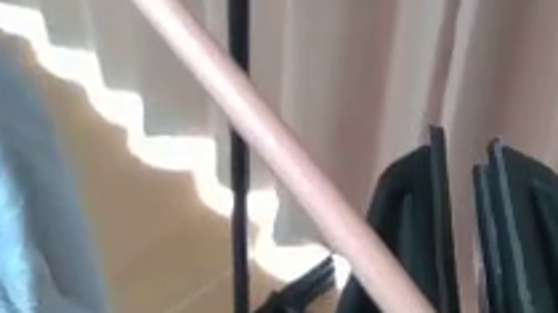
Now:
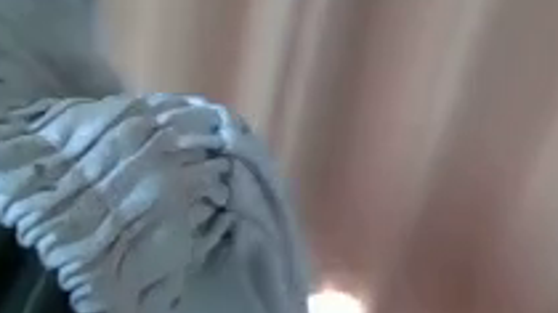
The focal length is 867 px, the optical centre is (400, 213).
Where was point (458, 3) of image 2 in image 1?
out of view
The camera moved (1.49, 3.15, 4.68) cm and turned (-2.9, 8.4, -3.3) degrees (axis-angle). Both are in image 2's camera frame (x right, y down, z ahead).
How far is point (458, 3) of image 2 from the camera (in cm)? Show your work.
Same point in image 1: out of view, so can't triangulate
Estimated depth ≈ 82.2 cm
